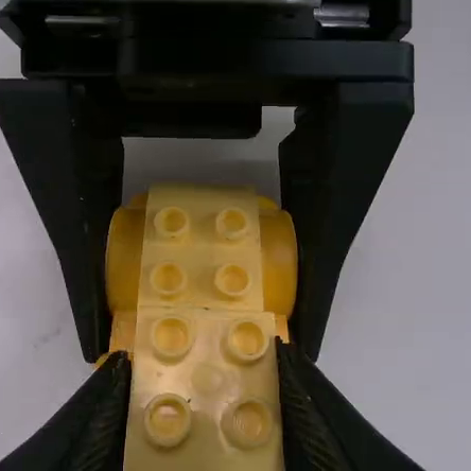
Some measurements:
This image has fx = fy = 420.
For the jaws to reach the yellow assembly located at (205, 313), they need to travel 0.0 centimeters to the left, 1.3 centimeters up and 0.5 centimeters forward.
